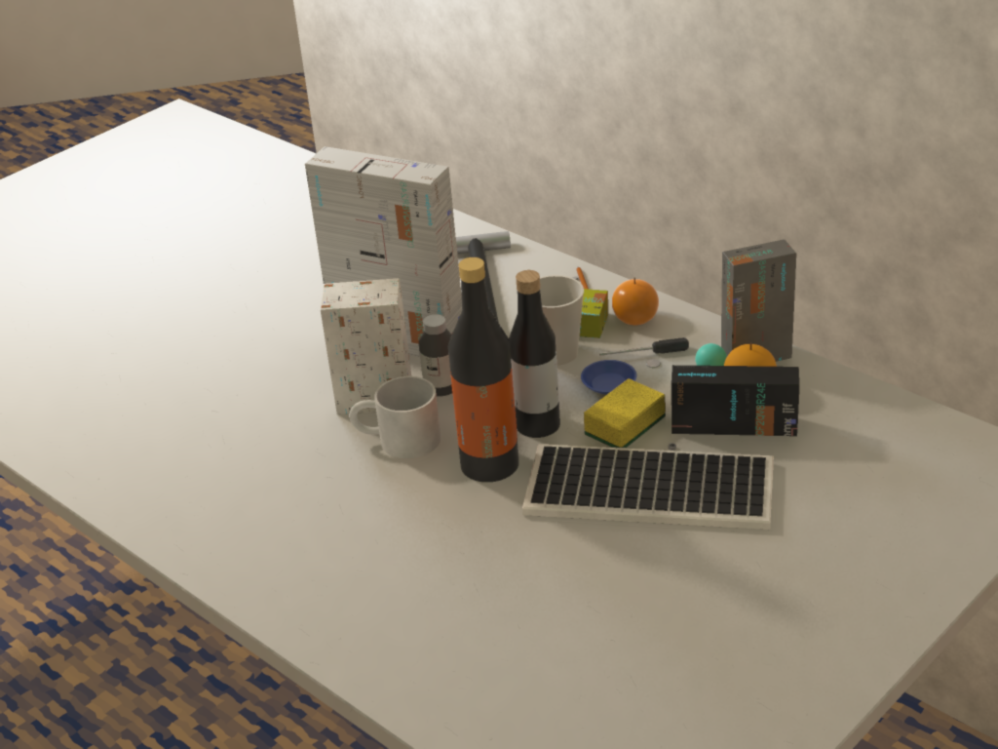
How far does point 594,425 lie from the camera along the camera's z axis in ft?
6.688

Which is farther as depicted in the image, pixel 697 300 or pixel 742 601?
pixel 697 300

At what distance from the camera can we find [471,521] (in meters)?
1.937

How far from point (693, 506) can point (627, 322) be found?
16.58 inches

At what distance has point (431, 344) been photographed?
6.936ft

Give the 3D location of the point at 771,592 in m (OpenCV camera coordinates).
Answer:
(0.312, 0.249, 1.798)

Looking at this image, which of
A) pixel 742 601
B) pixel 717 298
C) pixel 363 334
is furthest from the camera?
pixel 717 298

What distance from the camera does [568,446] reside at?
2.024 m

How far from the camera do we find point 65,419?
7.132ft

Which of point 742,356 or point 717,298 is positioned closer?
point 742,356

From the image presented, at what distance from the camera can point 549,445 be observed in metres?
2.028

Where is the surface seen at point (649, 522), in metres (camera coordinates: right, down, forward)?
(0.183, 0.179, 1.908)

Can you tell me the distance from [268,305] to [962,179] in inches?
40.90

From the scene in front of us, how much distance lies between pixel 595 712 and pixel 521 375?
503 millimetres

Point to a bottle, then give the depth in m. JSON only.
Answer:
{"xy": [482, 383], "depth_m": 1.909}

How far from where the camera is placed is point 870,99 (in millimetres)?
2307

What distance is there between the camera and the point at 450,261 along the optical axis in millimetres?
2159

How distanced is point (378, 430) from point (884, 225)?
0.871 m
